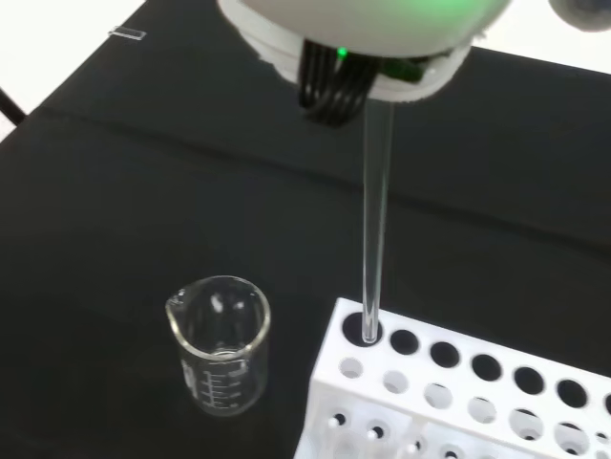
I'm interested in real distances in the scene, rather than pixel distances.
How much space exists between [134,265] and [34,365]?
0.122 metres

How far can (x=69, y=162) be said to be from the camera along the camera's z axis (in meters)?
0.645

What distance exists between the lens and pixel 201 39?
32.40 inches

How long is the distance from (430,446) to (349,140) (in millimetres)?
371

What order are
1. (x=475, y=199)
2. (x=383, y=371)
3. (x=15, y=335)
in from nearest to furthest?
(x=383, y=371) → (x=15, y=335) → (x=475, y=199)

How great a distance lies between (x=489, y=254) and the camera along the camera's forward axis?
23.27 inches

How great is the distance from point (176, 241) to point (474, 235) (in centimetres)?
30.5

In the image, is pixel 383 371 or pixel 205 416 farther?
pixel 205 416

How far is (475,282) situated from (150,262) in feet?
1.032

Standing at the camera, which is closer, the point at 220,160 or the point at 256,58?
the point at 220,160

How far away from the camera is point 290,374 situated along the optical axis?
1.611 ft

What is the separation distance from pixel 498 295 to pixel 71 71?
590 millimetres

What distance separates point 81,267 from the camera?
1.812 feet

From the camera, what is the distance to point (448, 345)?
1.389 ft

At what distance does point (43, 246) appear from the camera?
1.857 ft

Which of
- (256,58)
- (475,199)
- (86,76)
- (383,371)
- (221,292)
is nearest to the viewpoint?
(383,371)

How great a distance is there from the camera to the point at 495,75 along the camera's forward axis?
0.806 meters

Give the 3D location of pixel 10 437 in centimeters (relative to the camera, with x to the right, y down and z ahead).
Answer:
(-22.4, 15.6, 44.4)

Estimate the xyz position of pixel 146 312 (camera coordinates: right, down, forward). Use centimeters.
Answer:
(-14.5, 7.3, 52.3)

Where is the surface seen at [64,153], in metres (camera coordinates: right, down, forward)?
(-0.271, -0.086, 0.654)

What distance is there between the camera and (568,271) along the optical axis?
22.95 inches

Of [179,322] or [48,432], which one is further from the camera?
[48,432]

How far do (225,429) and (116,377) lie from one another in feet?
0.333
